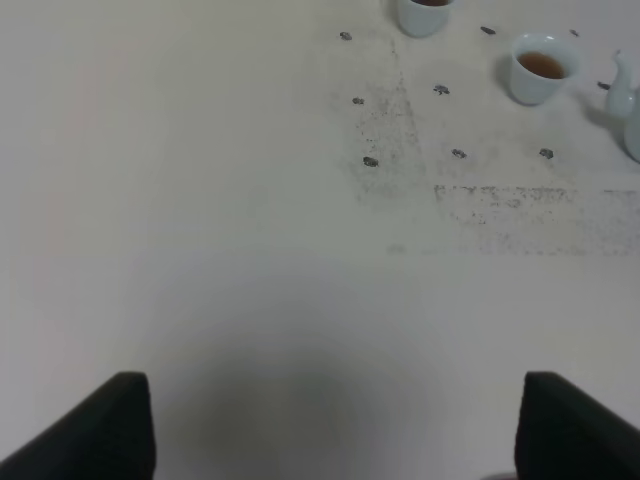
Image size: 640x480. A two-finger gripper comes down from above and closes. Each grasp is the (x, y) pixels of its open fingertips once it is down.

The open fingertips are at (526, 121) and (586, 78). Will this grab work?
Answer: No

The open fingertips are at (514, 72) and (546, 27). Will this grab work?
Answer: No

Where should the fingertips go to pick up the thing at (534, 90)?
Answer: [[491, 80], [572, 101]]

